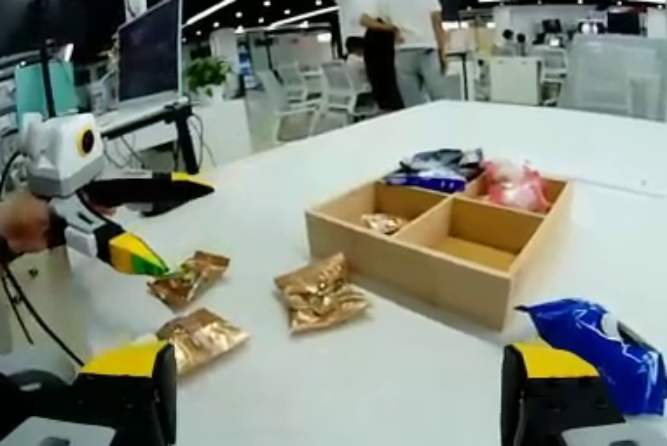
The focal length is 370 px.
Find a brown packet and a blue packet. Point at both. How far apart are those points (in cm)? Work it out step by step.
Brown packet: pixel (320, 296), depth ≈ 28.0 cm
Blue packet: pixel (599, 340), depth ≈ 15.6 cm
Gap in the image plane ≈ 16.3 cm
Depth gap = 28.0 - 15.6 = 12.4 cm
Total distance = √(gap in the image plane² + depth gap²) = √(16.3² + 12.4²) = 20.5 cm
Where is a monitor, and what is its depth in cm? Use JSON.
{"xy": [151, 42], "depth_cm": 76.6}
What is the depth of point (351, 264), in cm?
32.4
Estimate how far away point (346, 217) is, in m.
0.39
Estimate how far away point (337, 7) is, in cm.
496.2
